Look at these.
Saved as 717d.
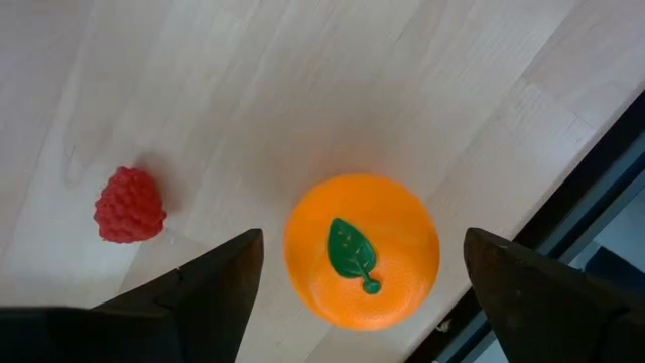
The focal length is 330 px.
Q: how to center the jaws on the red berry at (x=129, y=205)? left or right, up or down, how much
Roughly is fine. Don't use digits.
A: Eight centimetres left and one centimetre up
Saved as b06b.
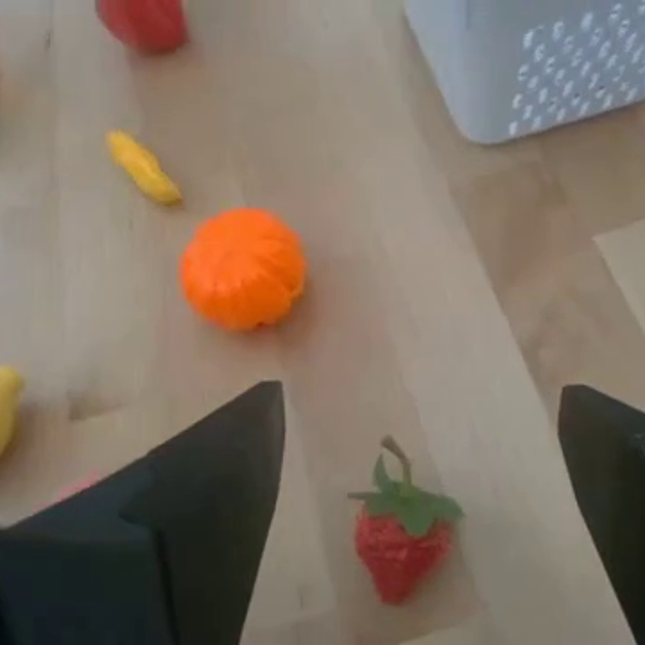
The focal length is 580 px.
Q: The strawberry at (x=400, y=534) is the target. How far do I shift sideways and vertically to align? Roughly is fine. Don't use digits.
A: Zero centimetres left and seven centimetres down
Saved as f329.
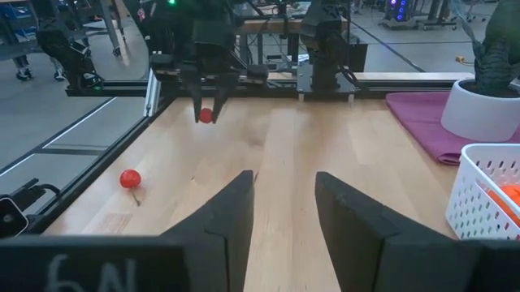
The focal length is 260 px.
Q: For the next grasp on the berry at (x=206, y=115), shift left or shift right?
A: Left
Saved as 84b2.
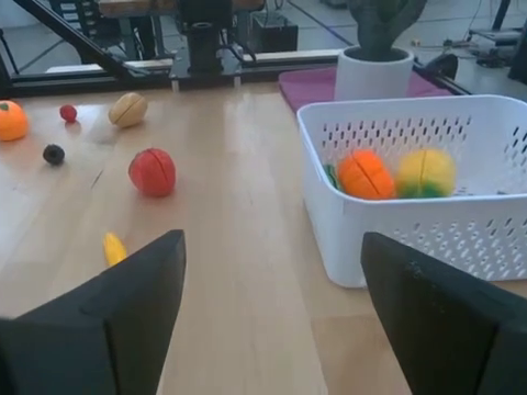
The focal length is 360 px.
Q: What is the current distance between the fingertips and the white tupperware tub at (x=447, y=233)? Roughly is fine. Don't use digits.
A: Fifteen centimetres
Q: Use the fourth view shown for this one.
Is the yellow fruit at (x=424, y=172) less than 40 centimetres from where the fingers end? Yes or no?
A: Yes
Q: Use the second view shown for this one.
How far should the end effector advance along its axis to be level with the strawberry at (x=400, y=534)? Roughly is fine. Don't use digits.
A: Five centimetres
